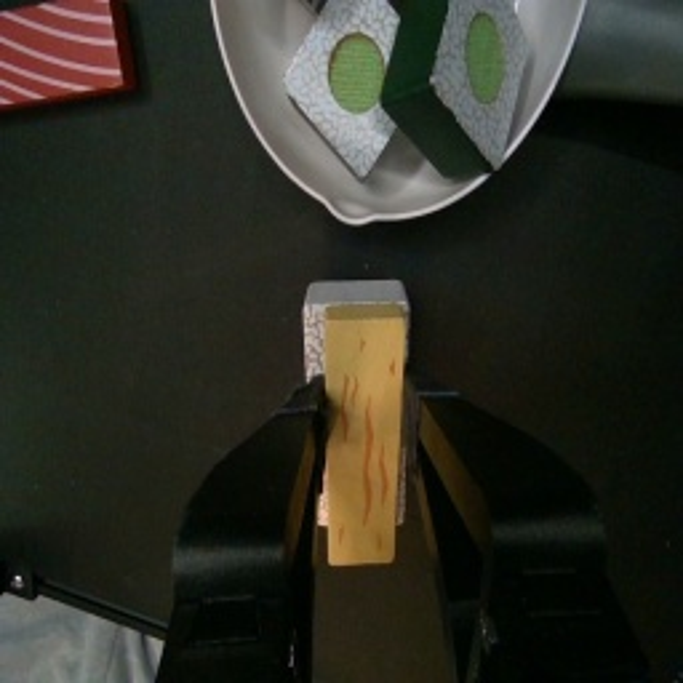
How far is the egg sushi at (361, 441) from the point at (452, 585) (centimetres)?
About 4 centimeters

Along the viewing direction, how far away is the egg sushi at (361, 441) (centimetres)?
About 14 centimeters

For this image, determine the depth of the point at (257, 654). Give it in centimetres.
About 7 centimeters

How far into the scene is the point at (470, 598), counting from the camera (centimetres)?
About 10 centimeters

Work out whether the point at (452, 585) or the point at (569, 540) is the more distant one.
The point at (452, 585)

